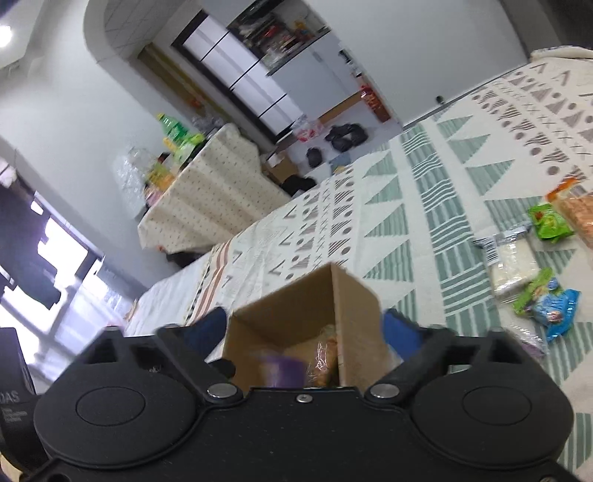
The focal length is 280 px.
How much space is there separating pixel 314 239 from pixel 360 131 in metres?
1.426

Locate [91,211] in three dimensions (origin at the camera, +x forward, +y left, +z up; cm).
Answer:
(132.7, 130.6, 20.2)

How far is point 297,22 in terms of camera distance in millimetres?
2148

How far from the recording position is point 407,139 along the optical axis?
48.4 centimetres

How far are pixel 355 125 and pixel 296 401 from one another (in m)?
1.868

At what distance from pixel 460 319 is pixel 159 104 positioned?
1.969 m

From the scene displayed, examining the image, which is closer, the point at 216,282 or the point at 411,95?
the point at 216,282

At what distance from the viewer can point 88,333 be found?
196.5 cm

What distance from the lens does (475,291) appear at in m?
0.226

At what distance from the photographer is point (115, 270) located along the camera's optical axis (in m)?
1.831

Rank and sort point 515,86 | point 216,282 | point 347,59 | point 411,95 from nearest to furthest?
point 515,86 → point 216,282 → point 411,95 → point 347,59

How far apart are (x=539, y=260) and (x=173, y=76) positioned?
3.546 metres

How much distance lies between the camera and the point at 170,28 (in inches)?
86.30

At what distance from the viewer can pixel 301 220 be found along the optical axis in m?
0.593

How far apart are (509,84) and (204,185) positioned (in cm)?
88.2

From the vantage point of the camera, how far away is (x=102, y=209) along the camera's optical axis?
54.94 inches

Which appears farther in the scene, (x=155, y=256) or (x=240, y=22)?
(x=240, y=22)

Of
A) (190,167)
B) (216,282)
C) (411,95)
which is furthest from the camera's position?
(411,95)

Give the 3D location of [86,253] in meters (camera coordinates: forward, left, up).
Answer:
(2.243, 2.286, -0.096)

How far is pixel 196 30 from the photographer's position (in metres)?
2.261

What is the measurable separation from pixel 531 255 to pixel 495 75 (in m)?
1.467

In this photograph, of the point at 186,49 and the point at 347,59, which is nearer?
the point at 347,59

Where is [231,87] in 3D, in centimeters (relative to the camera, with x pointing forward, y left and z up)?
(278.2, 85.1, 182.5)
